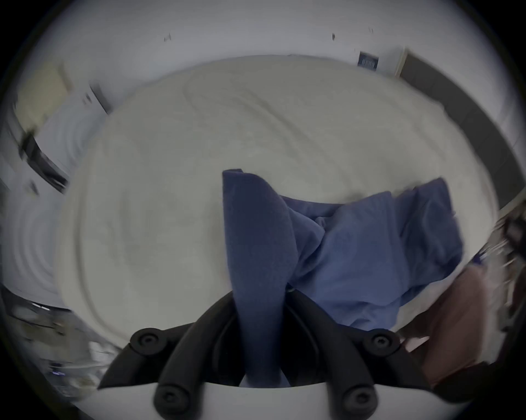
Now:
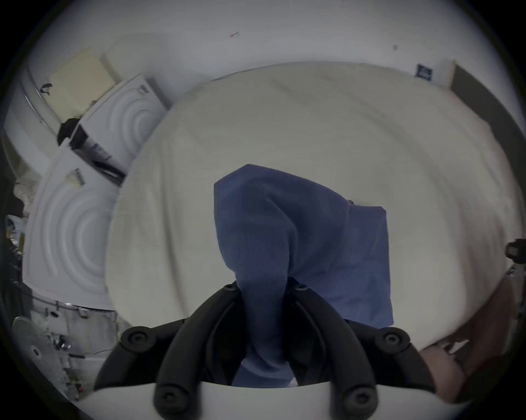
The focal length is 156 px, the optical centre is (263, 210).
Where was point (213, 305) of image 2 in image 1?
on the gripper
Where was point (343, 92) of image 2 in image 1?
[228, 89]
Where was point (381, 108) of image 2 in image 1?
[261, 98]
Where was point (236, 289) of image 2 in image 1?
on the gripper
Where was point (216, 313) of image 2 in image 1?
on the gripper
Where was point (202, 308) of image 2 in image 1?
on the gripper
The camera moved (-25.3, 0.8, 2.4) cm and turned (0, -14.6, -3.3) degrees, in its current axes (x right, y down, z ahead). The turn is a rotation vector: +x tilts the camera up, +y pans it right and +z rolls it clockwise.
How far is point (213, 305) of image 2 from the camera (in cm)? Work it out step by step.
In image 1: it moves with the camera, so can't triangulate
Depth ≈ 6.9 cm
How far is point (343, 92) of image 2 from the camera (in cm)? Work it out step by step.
In image 1: (228, 89)
Lens distortion: too large to triangulate
Depth ≈ 37.3 cm
